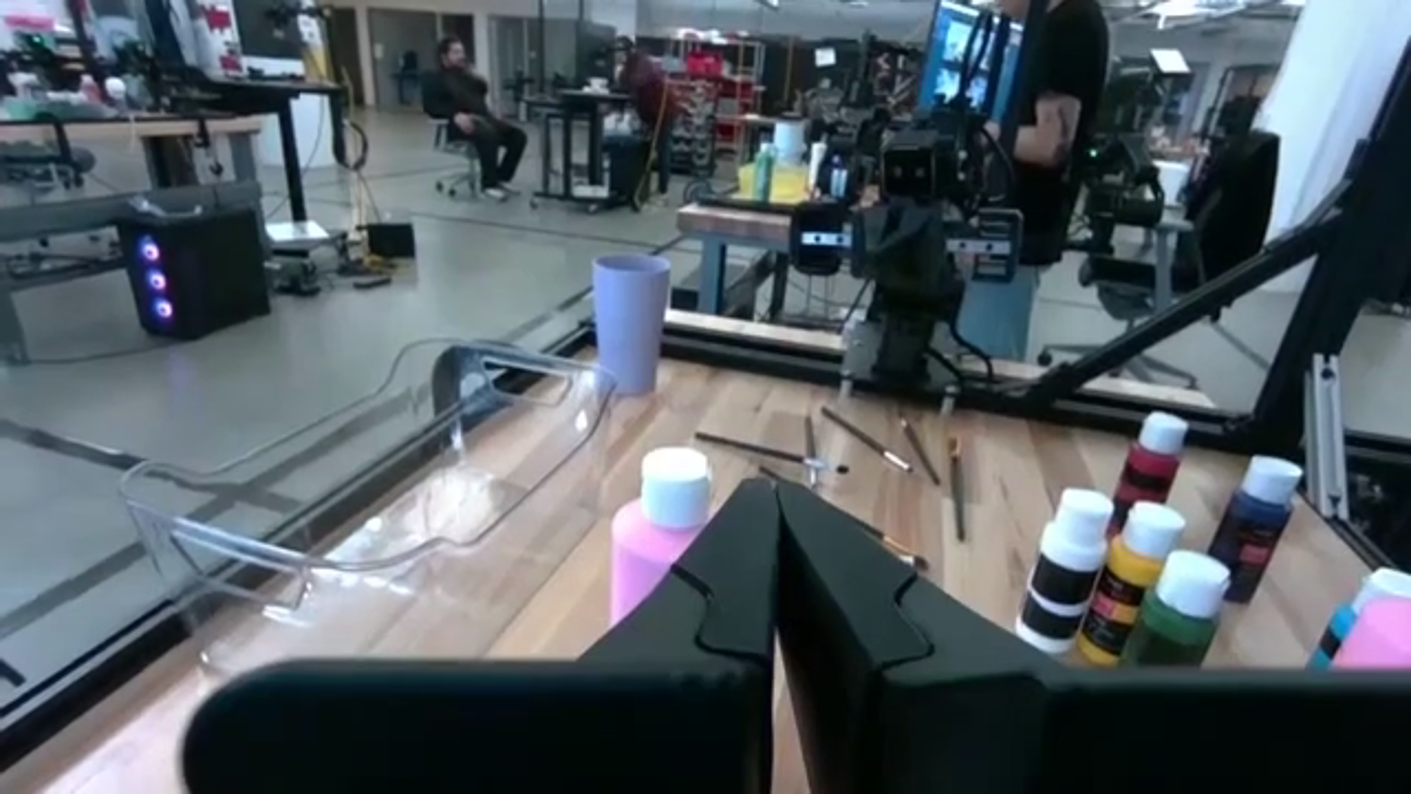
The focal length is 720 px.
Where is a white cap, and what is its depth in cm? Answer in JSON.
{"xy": [673, 464], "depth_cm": 27.6}
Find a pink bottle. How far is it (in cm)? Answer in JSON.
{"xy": [658, 521], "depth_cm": 27.7}
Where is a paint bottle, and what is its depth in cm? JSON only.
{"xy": [1262, 503], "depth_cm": 46.0}
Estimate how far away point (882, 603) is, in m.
0.07
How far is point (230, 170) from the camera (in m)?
3.58
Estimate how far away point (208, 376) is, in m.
2.69
